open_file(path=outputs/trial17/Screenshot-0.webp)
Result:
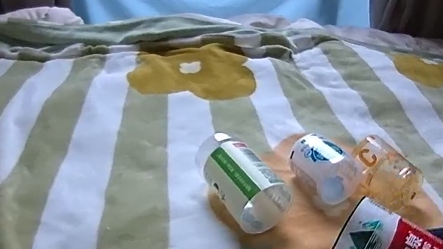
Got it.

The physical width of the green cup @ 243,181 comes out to 0.059 m.
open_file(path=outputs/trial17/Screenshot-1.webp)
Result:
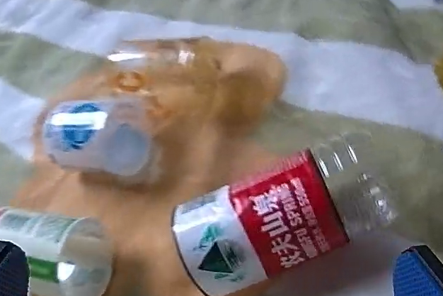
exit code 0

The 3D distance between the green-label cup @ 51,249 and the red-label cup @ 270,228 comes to 0.140 m.
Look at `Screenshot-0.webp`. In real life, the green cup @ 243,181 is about 0.122 m long.
